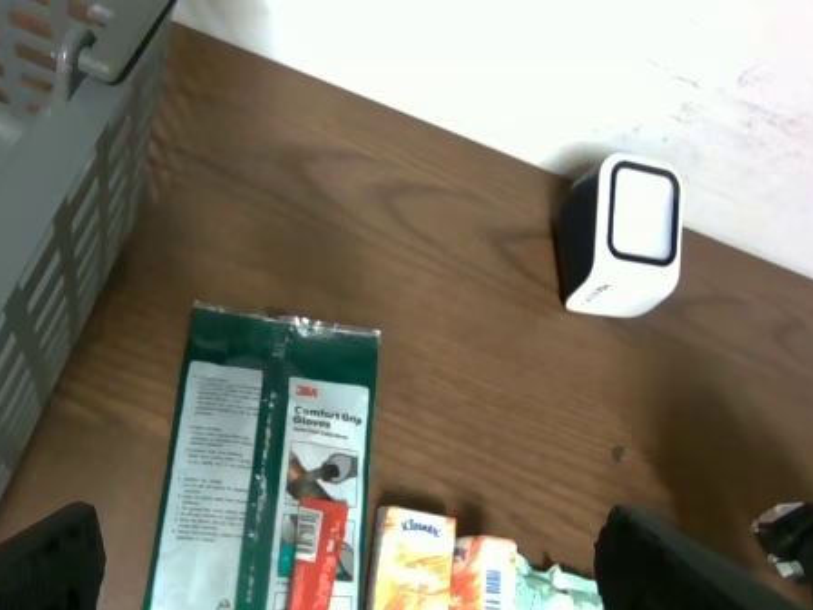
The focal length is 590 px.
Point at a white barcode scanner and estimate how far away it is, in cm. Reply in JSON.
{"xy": [621, 226], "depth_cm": 49.0}
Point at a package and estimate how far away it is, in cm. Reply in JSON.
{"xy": [407, 605], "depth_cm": 37.2}
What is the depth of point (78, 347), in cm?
39.8
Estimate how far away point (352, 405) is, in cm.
43.0
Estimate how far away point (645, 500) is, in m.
0.487
